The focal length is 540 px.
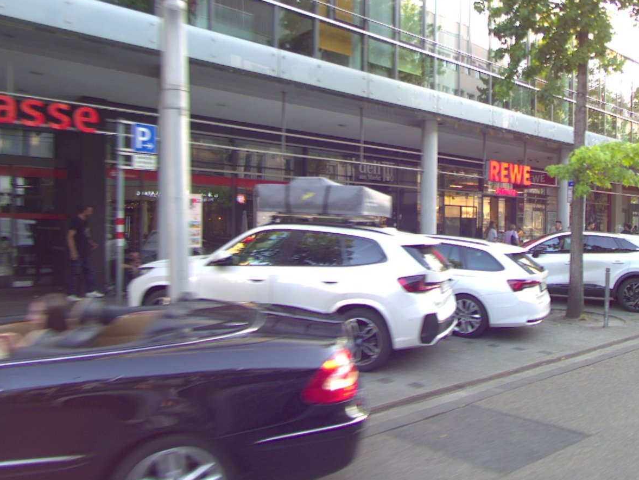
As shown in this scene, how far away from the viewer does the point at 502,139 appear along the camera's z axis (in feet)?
50.7

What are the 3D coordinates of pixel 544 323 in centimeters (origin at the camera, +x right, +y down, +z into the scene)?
(386, 138, 892)

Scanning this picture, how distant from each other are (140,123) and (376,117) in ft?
17.2

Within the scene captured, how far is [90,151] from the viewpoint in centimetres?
1122

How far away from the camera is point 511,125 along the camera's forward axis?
14086 millimetres

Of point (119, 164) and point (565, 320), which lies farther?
point (565, 320)

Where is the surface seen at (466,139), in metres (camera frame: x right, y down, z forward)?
(4.34, -2.83, 15.48)

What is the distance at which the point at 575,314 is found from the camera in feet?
31.7

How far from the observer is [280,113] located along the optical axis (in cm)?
1245

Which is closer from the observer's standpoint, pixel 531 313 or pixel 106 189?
pixel 531 313

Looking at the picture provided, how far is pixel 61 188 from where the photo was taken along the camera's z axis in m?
12.6

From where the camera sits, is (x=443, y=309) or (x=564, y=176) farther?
(x=564, y=176)

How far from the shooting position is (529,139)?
15.7 metres

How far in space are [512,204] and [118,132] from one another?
622 inches

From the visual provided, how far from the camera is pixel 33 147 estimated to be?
50.0ft

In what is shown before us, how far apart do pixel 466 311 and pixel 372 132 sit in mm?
7704

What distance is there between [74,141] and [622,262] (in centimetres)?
1158

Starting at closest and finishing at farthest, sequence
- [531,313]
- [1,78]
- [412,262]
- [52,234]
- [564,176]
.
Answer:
[412,262], [531,313], [564,176], [1,78], [52,234]

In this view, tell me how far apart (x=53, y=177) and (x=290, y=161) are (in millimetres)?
7523

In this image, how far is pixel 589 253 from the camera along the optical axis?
10866mm

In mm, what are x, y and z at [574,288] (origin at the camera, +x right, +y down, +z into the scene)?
(4797, 882, 9718)

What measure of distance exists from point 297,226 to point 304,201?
314 mm

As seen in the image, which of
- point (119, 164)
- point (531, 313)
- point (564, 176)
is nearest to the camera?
point (531, 313)
